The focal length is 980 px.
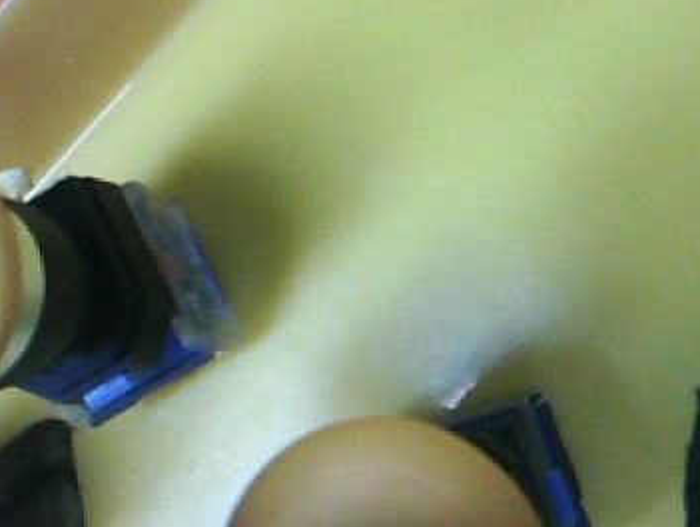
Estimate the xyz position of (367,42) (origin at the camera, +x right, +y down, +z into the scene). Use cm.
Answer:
(0.4, -4.4, 19.3)

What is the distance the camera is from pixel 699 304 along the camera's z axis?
6.82 inches

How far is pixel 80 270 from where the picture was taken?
0.505ft

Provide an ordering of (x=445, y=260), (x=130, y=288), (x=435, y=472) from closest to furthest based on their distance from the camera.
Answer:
(x=435, y=472)
(x=130, y=288)
(x=445, y=260)

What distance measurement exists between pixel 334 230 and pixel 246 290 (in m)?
0.021

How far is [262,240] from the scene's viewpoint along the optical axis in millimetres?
195

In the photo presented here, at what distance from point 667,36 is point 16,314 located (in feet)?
0.402

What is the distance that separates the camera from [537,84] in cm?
18.4

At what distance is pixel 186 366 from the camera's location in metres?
0.179

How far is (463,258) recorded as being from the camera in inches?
7.27

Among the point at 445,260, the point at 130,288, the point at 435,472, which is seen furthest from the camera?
the point at 445,260

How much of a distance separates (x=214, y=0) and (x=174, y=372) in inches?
3.04

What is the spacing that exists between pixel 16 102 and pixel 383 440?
0.117 metres

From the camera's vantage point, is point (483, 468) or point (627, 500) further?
point (627, 500)

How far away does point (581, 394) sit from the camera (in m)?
0.177

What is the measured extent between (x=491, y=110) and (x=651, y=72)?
30 mm

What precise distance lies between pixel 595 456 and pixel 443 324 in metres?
0.036

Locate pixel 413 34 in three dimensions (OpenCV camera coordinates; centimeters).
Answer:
(1.3, -4.5, 19.0)

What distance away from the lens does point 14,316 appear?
0.415 ft

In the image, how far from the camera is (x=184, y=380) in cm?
19.7

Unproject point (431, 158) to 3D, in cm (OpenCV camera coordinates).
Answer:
(1.6, -2.0, 18.8)

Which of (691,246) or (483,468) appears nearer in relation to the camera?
(483,468)

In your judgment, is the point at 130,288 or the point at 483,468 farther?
the point at 130,288
